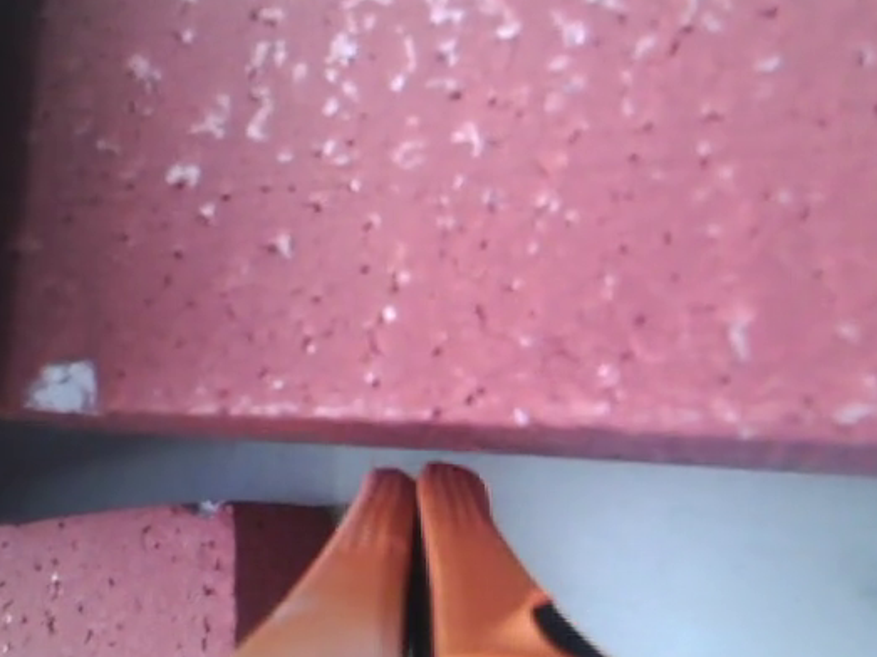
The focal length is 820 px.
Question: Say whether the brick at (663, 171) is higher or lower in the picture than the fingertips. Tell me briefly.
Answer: In the picture, the brick at (663, 171) appears higher than the fingertips.

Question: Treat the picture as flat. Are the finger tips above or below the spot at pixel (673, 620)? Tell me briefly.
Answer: The finger tips appear above the spot at pixel (673, 620) in the picture.

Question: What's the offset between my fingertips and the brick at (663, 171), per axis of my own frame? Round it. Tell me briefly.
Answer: 3 cm right, 5 cm up and 1 cm back.

